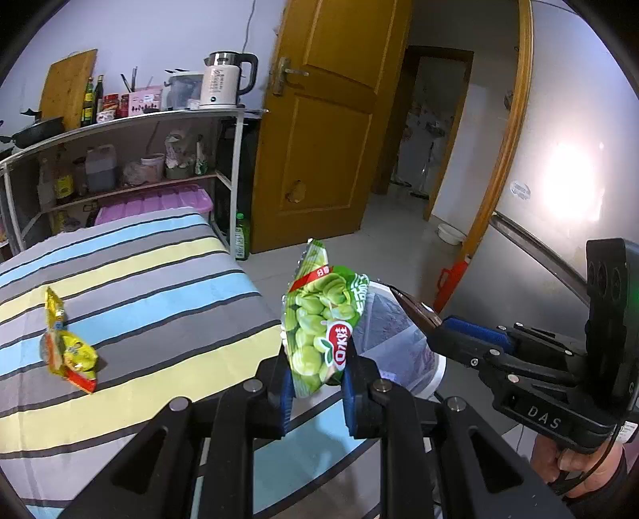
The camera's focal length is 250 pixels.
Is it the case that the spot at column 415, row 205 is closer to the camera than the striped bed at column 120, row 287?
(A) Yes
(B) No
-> (B) No
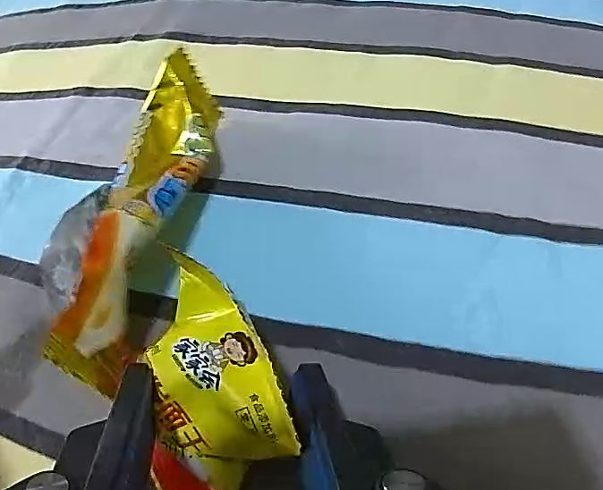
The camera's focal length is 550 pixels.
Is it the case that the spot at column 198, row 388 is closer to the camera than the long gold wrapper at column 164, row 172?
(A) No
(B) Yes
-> (B) Yes
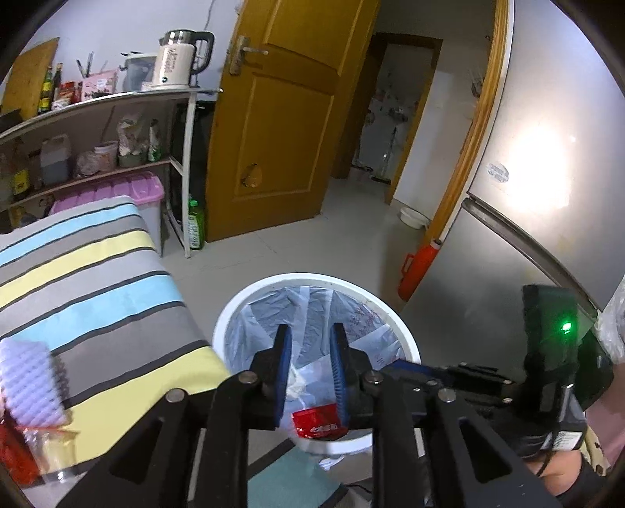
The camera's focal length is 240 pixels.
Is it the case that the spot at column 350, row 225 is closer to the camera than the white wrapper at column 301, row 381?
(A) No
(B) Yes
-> (A) No
